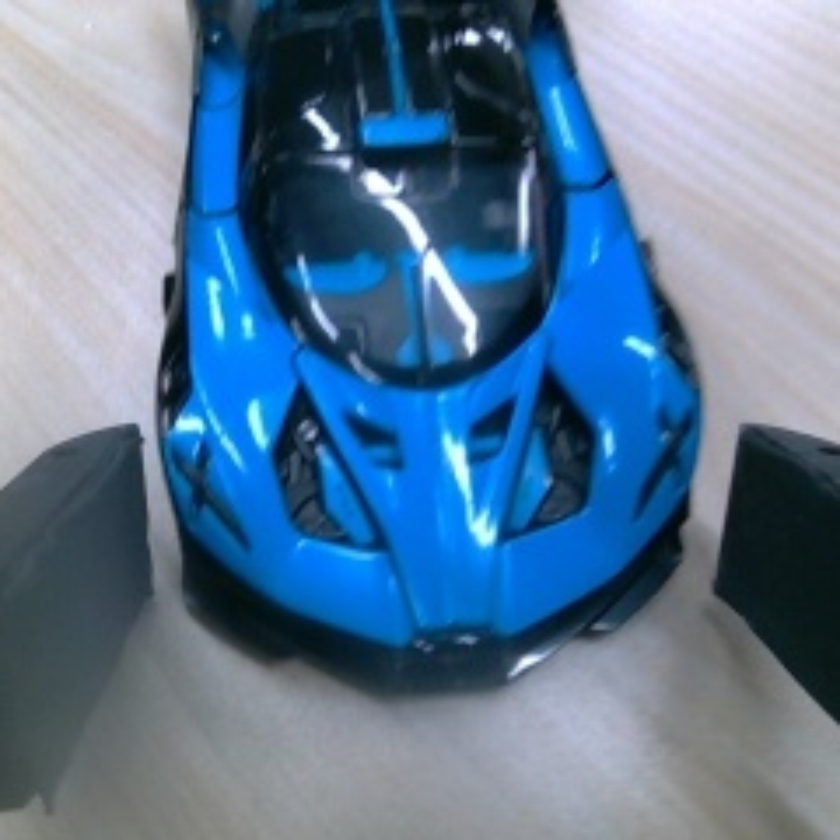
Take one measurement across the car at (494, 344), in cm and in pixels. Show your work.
Actual size ≈ 6.5 cm
Opposite edges: (166, 344), (684, 344)
Size in the image = 684 − 166 = 518 px
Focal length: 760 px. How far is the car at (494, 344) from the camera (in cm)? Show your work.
Depth = focal length × actual size ÷ size in the image = 760 × 6.5 ÷ 518 = 9.5 cm
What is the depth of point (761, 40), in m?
0.162
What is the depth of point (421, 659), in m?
0.086
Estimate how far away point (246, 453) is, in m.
0.090
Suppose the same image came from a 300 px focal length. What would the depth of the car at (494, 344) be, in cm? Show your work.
Depth = focal length × actual size ÷ size in the image = 300 × 6.5 ÷ 518 = 3.8 cm
